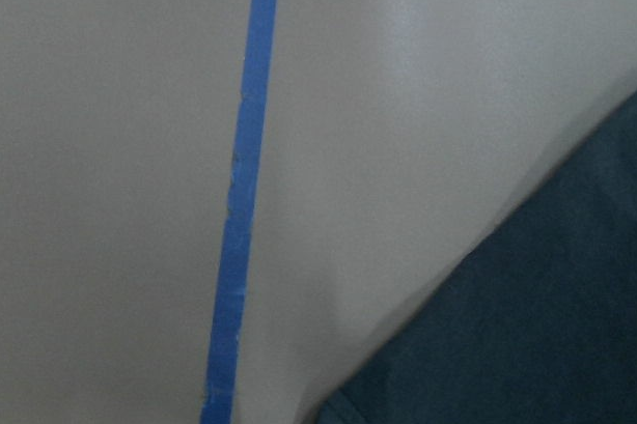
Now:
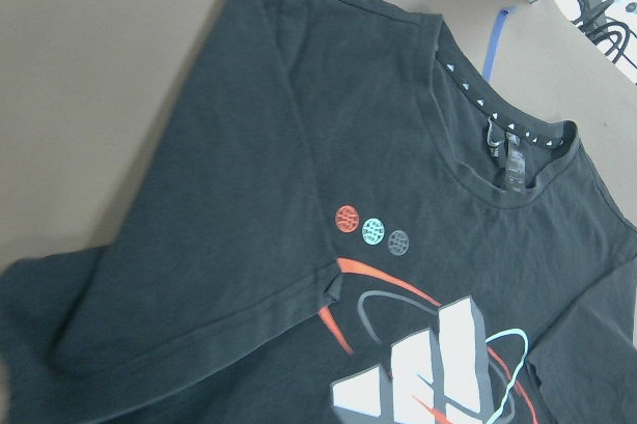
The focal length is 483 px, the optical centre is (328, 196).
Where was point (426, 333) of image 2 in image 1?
out of view
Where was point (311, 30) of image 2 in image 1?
out of view
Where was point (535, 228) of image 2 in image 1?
out of view
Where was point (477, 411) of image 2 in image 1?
out of view
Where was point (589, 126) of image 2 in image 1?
out of view
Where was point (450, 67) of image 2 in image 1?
out of view
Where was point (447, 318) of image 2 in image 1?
out of view
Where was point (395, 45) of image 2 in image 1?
out of view
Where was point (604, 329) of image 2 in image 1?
out of view
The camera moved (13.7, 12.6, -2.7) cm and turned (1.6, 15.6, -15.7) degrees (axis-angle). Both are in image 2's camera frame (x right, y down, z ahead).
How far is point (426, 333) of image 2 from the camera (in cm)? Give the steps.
Same point in image 1: out of view, so can't triangulate
Depth ~ 34.8 cm
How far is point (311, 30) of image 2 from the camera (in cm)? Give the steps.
Same point in image 1: out of view, so can't triangulate
Depth ~ 31.7 cm
